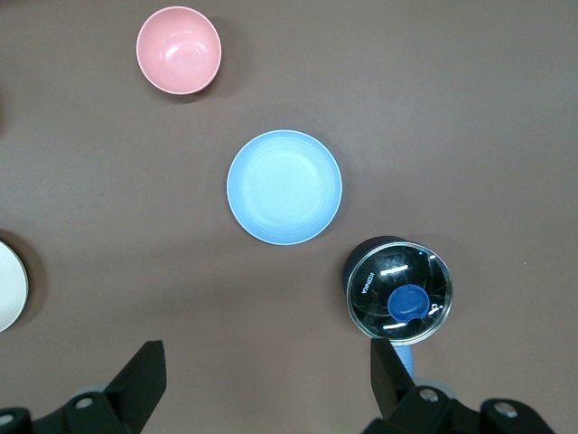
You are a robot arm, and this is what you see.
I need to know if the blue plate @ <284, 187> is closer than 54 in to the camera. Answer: yes
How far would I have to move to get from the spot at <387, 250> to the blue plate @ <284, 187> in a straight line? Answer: 8.2 in
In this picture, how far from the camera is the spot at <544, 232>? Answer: 25.0 in
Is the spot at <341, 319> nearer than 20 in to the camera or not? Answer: no
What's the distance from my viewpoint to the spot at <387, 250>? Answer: 21.8 in
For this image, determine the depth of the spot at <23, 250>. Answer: 25.6 in
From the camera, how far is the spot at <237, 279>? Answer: 25.7 in
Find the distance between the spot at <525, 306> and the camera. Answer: 25.6 in
